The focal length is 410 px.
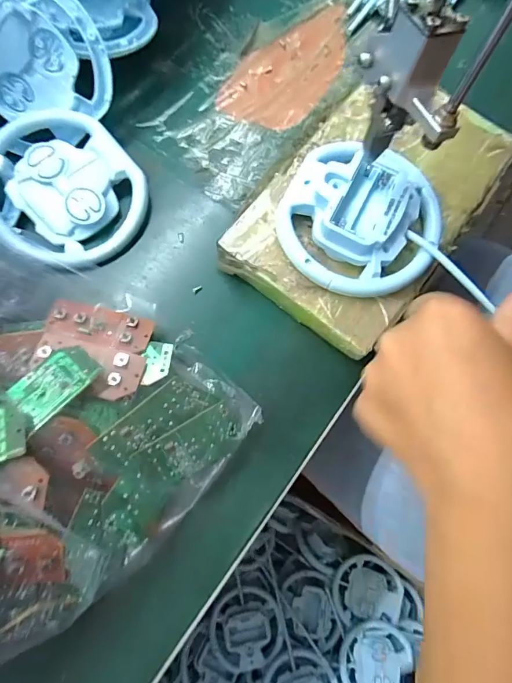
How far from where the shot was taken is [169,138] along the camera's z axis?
31.1cm

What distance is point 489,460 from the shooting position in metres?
0.151

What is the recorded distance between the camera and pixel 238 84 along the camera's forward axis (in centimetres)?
32.9

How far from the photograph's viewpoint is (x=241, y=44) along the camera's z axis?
33.9 centimetres

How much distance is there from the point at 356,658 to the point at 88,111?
714mm

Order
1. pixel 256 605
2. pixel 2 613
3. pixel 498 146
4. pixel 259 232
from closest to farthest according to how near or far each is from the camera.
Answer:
pixel 2 613 → pixel 259 232 → pixel 498 146 → pixel 256 605

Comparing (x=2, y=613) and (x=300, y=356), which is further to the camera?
(x=300, y=356)

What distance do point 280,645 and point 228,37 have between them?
0.725 m

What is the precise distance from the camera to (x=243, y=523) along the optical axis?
24.0 cm

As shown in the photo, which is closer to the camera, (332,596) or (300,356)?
(300,356)

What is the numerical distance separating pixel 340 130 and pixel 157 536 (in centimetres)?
29.3

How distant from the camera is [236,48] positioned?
1.111 feet

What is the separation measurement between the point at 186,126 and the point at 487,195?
0.742 ft

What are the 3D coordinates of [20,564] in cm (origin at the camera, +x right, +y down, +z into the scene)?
(-10.6, 10.1, 18.5)

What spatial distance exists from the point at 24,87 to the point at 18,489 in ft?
0.858

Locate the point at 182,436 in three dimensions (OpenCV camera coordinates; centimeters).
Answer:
(-4.2, 5.4, 23.4)

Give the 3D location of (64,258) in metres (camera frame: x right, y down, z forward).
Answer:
(-0.127, -0.055, 0.273)

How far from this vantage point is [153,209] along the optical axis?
295mm

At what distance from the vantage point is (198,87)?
1.075ft

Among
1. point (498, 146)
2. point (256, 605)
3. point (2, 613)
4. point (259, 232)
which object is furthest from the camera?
point (256, 605)

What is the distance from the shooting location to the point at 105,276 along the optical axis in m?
0.276

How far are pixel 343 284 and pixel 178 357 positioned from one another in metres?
0.113

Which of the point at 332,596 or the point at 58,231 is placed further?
the point at 332,596
